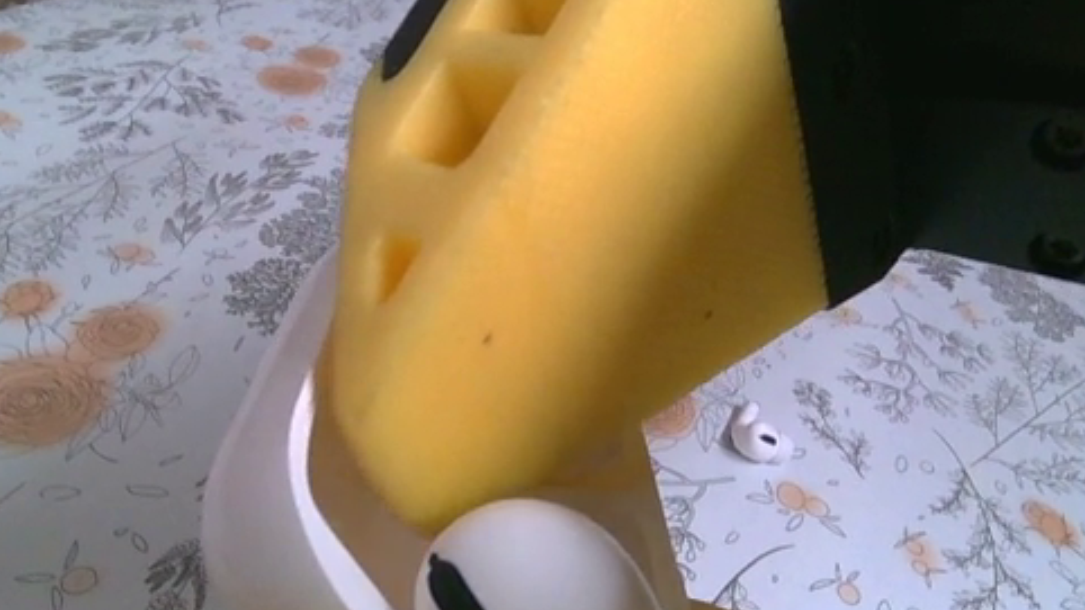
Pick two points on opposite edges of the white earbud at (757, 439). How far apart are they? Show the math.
Physical span ~ 2.5 cm
Endpoints: (735, 415), (779, 463)
Apparent span = sqrt((779 - 735)**2 + (463 - 415)**2) = 65 px
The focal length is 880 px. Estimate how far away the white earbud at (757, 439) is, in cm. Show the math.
Distance = focal length * physical span / apparent span = 880 * 2.5 / 65 = 33.8 cm
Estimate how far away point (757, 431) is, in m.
0.332
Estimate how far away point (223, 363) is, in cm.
32.2
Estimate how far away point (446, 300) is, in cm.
6.2
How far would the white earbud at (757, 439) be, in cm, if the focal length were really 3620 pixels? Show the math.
Distance = focal length * physical span / apparent span = 3620 * 2.5 / 65 = 139.2 cm
